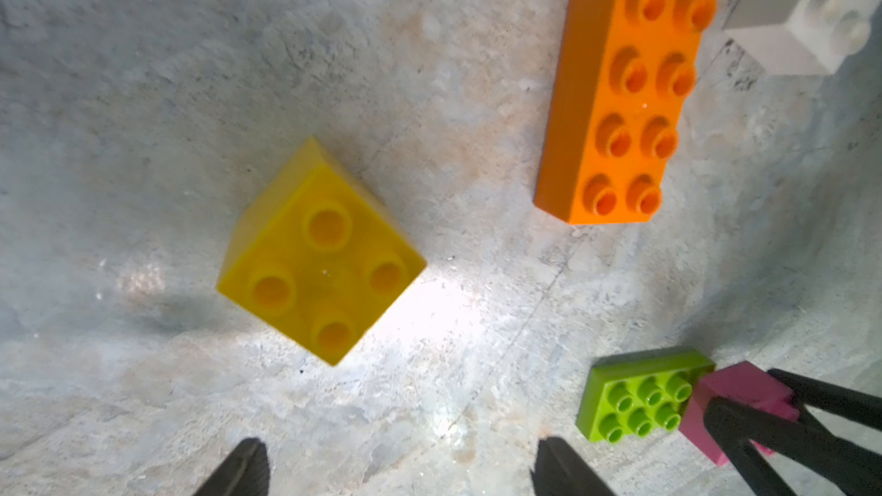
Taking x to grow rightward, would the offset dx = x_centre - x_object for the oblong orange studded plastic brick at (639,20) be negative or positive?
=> negative
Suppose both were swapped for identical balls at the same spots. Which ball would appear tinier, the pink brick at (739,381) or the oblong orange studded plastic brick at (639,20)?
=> the pink brick
